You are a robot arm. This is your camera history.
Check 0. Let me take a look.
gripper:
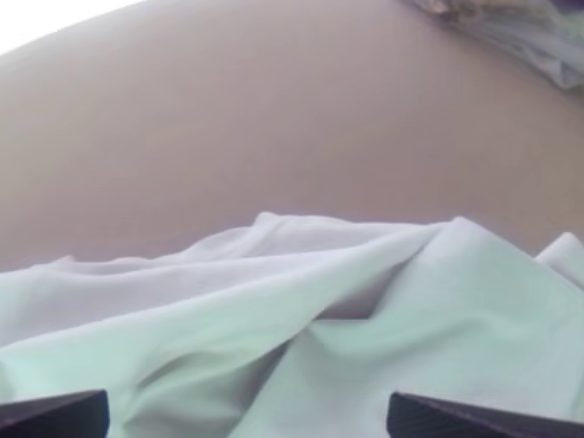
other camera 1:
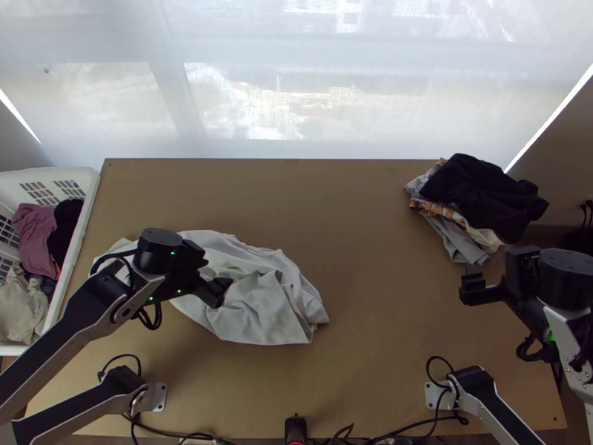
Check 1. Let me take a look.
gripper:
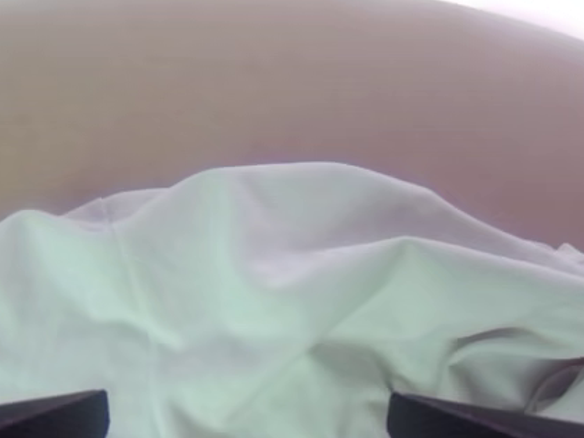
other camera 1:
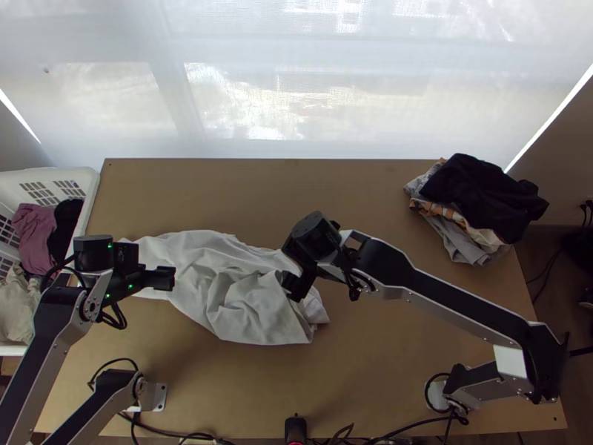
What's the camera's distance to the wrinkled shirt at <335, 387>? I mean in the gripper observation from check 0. about 18.7 cm
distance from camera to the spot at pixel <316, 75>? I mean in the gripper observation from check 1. about 36.7 cm
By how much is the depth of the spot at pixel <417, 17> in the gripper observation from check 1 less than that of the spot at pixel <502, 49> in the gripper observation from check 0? 11.0 cm
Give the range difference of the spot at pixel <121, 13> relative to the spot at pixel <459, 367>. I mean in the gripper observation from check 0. about 28.9 cm
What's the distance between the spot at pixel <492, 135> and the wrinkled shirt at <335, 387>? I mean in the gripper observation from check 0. about 35.5 cm
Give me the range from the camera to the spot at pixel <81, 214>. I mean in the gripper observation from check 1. about 26.3 cm
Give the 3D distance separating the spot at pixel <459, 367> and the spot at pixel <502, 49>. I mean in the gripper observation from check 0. about 52.6 cm
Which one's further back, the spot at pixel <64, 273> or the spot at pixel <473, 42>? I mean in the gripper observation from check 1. the spot at pixel <473, 42>
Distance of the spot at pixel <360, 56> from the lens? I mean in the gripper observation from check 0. about 48.0 cm
